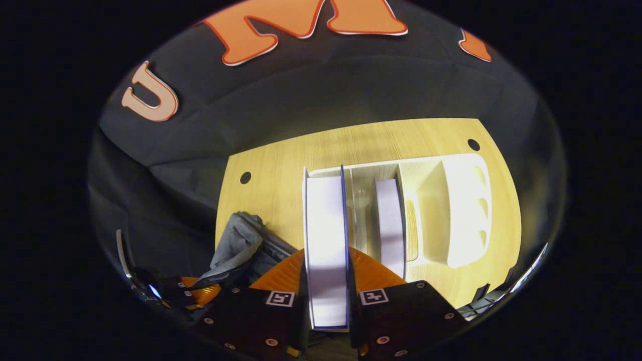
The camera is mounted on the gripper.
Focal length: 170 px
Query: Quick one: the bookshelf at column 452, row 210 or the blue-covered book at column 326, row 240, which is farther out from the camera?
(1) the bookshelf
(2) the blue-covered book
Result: 1
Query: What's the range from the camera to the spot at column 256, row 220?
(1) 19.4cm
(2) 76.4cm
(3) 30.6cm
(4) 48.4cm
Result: 4
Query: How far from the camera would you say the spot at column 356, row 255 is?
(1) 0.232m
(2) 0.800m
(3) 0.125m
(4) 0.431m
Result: 3
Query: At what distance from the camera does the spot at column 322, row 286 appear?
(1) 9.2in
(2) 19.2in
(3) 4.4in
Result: 3
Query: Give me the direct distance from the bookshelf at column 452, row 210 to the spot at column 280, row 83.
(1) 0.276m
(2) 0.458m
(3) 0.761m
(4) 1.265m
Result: 2
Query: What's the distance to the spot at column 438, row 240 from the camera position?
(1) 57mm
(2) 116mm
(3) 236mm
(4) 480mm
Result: 3
